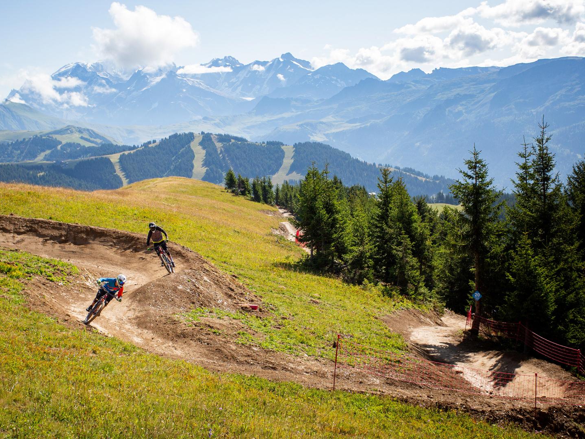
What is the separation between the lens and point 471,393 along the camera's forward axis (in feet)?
56.4

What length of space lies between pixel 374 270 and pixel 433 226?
32.4m

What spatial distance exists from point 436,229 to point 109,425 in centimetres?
5872

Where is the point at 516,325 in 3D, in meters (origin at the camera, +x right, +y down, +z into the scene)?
(14.07, 6.68, 23.91)

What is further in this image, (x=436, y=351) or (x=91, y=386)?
(x=436, y=351)

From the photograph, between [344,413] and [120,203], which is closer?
[344,413]

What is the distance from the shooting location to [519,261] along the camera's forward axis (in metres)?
23.3

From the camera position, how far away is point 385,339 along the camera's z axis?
22169mm

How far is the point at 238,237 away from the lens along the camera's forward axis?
45.7 metres

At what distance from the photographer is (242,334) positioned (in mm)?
17752

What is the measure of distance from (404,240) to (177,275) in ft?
76.0

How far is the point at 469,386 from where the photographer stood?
1869 cm

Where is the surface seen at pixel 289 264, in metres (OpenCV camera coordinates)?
(-0.32, 4.77, 39.64)

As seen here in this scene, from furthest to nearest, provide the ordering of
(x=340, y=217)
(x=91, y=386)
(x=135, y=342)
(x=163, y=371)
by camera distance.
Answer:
(x=340, y=217) > (x=135, y=342) > (x=163, y=371) > (x=91, y=386)

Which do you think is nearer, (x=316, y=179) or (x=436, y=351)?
(x=436, y=351)

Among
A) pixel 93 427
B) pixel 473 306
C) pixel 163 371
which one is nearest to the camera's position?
pixel 93 427

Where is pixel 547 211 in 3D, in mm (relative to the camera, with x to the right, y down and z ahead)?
(20287, -618, 30382)

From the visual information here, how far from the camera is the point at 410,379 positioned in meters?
17.2

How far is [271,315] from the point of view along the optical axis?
21.7 meters

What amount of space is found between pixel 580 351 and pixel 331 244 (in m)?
23.5

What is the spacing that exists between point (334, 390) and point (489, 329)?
18400mm

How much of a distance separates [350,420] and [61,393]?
8.54m

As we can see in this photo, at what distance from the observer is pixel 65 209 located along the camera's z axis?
3366 centimetres
